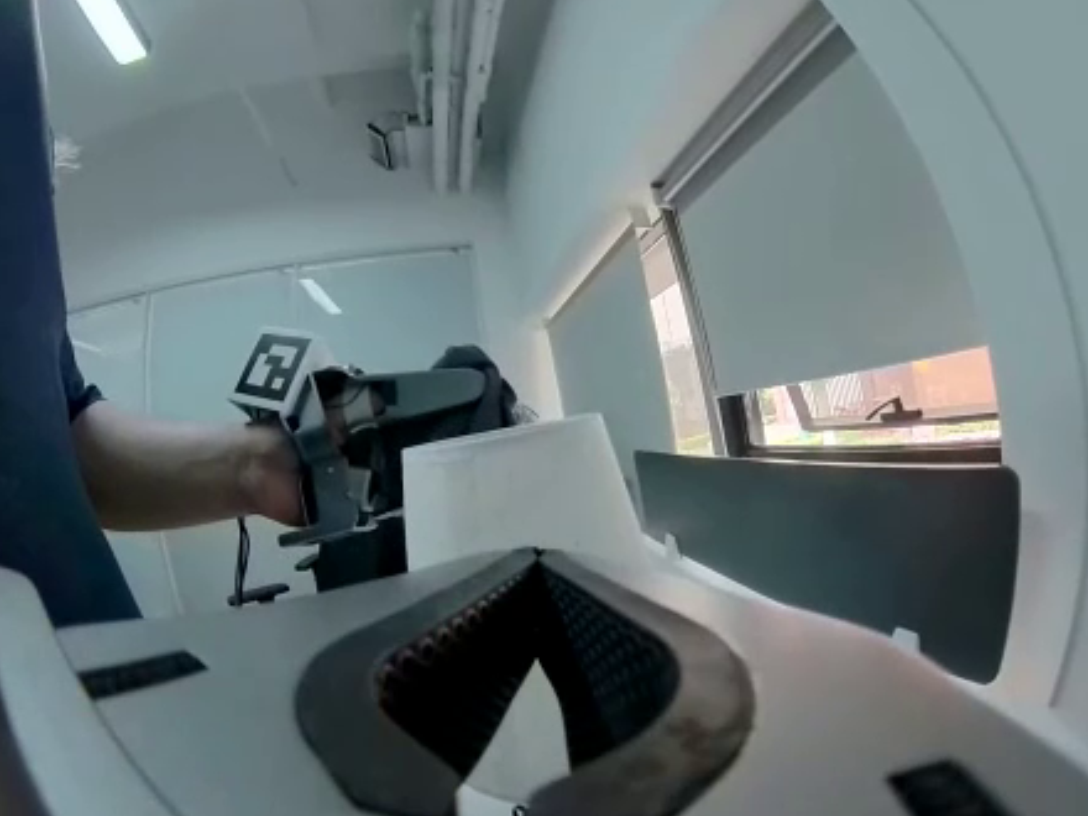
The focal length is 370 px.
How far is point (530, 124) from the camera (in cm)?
185.2
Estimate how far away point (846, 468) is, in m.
0.383
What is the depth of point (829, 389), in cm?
99.2
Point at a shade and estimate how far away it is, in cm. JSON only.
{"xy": [515, 490], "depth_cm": 14.7}
